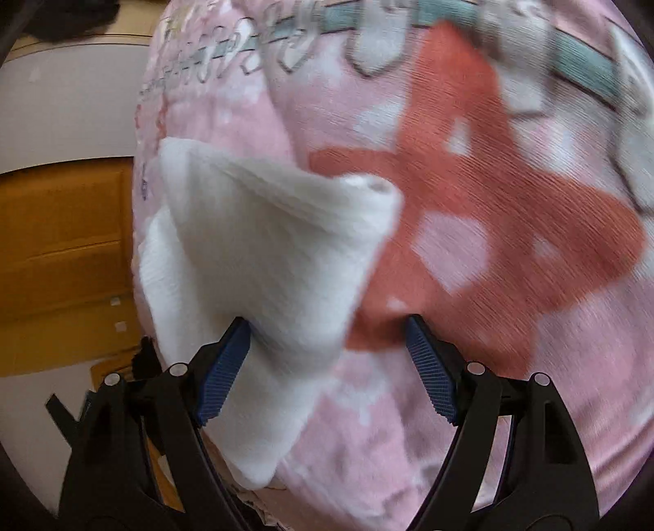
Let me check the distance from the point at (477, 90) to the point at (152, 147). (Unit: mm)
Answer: ~662 mm
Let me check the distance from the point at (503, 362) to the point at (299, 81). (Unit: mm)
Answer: ~177 mm
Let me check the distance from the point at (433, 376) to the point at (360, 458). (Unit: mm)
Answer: ~125 mm
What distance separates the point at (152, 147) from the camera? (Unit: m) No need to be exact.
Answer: ~0.47 m
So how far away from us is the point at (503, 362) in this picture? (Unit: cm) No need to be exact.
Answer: ~8 cm
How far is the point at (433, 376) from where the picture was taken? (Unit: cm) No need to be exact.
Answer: ~8 cm
